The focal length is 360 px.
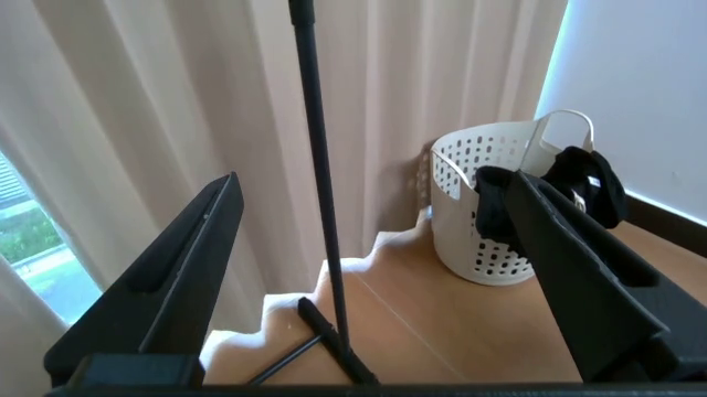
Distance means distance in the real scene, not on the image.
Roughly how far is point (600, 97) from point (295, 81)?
97.4cm

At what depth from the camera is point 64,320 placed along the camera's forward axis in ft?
2.034

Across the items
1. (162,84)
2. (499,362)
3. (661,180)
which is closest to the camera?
(162,84)

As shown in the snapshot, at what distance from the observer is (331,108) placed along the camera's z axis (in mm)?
779

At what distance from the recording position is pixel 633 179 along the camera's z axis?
111.6 cm

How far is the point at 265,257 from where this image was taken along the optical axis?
2.892ft

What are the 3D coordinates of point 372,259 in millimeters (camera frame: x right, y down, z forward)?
(69, 186, 1110)

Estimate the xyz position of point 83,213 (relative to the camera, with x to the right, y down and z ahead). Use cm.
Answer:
(-39.4, 2.1, 52.9)

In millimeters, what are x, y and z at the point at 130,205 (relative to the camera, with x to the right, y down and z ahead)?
(-370, 11, 606)

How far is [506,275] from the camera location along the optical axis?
958mm

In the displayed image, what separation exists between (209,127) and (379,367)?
647 mm

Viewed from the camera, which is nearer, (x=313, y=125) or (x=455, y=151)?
(x=313, y=125)

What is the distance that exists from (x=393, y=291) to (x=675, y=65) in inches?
37.26

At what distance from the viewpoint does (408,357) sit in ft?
2.821

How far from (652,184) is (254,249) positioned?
117.1 cm

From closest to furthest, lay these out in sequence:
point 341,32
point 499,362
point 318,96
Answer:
point 318,96, point 341,32, point 499,362

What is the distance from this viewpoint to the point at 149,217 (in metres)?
0.644

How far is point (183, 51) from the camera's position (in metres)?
0.550

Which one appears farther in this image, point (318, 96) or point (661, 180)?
point (661, 180)

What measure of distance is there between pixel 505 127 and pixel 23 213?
1101 mm

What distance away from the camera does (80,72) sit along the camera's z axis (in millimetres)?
484

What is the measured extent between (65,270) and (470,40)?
3.228 ft

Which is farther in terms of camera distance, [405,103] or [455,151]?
[455,151]
